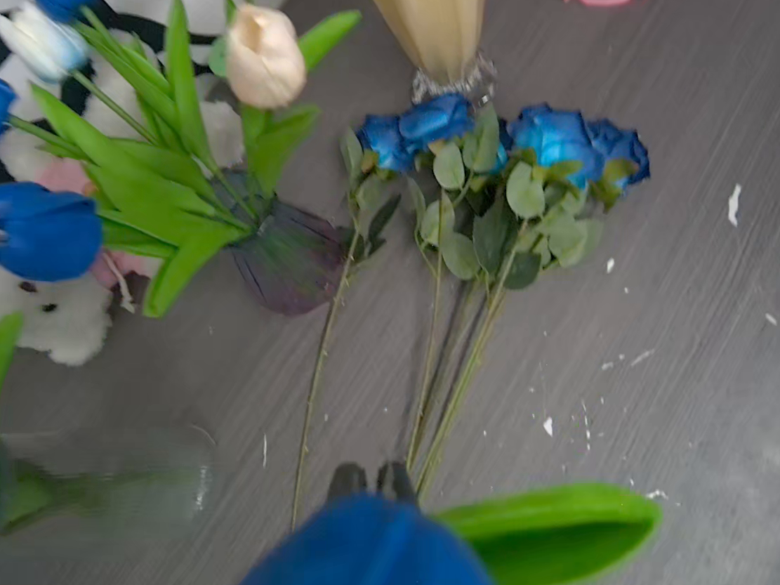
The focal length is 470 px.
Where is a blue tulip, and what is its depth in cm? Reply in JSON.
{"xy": [37, 228], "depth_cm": 17.6}
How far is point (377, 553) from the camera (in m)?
0.069
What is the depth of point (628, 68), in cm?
46.8
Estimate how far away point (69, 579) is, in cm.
41.8
